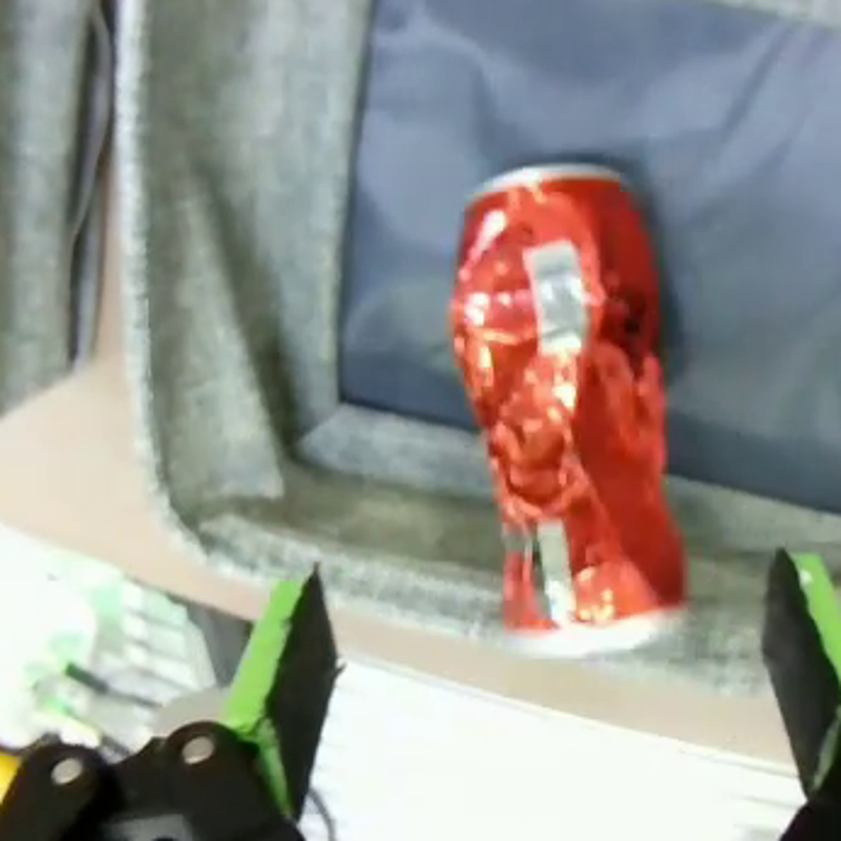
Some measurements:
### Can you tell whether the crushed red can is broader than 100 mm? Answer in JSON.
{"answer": false}

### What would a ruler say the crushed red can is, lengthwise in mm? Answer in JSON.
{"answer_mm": 125}

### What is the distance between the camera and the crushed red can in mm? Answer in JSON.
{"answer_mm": 227}

